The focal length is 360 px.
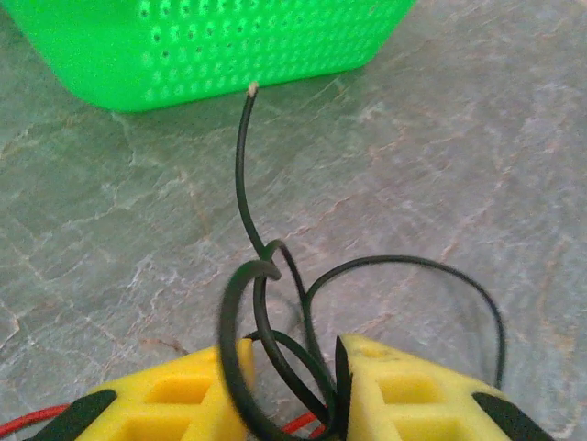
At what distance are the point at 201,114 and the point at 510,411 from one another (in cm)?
18.6

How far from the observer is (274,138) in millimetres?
202

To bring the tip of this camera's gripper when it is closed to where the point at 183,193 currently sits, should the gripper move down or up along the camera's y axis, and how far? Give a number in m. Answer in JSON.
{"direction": "up", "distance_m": 0.048}

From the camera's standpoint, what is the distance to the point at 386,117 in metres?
0.23

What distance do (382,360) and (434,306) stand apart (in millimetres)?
111

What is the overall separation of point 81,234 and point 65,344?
4.5 centimetres

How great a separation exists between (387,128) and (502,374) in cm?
14.7

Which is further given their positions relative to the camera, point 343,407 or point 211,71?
point 211,71

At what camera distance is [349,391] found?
74 millimetres

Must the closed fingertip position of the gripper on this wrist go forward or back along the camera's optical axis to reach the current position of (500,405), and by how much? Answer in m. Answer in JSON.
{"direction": "back", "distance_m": 0.034}

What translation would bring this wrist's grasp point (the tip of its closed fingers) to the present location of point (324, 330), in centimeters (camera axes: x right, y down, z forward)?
(1.4, 1.2, 6.2)

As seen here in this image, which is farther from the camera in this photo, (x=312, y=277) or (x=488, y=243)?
(x=488, y=243)

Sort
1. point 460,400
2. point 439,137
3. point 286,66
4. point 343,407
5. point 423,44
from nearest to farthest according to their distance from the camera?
point 460,400, point 343,407, point 286,66, point 439,137, point 423,44

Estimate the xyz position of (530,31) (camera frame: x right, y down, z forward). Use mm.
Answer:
(227, -178, 336)

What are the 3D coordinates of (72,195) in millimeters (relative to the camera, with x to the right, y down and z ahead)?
(-96, -12, 159)

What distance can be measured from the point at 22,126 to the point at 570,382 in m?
0.29

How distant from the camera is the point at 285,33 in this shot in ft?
0.55

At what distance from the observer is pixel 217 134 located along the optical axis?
19.4 cm

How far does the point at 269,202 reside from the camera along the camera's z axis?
0.18 meters

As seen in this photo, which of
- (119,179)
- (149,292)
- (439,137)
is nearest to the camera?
(149,292)

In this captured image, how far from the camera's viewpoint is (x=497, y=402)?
6.0 cm

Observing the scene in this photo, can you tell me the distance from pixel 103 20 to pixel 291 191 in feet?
0.35

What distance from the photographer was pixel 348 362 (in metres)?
0.07

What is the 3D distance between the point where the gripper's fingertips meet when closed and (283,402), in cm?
5.7

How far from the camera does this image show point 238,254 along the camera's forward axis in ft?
0.54

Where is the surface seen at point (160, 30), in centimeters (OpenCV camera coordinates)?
(-4.8, -7.2, 13.5)

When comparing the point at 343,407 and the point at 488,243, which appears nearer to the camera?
the point at 343,407
